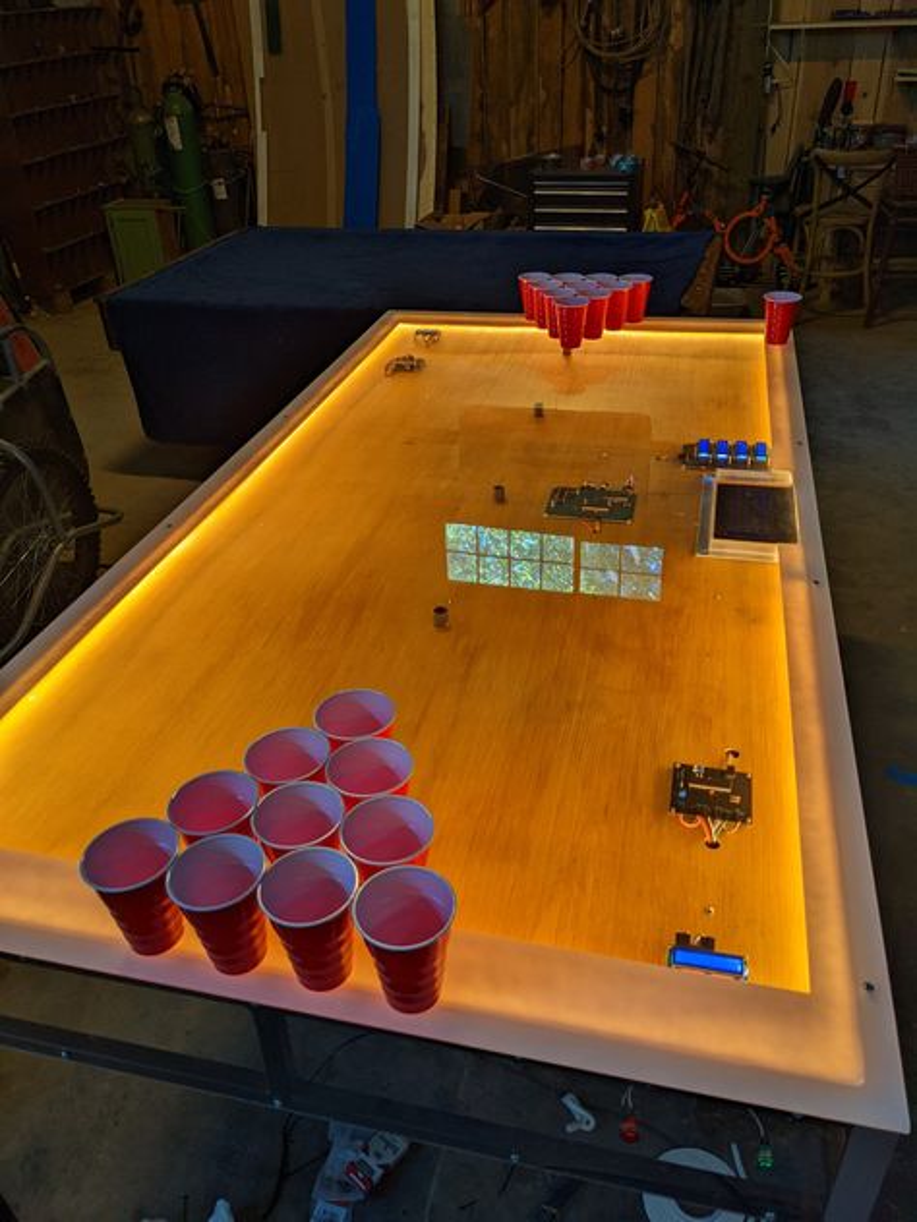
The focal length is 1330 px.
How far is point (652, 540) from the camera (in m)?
1.695
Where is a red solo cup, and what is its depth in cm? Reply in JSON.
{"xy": [223, 900], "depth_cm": 124.3}
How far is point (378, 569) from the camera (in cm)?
167.2
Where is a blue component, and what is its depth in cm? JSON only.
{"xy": [709, 961], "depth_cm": 125.6}
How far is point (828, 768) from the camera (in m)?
1.378
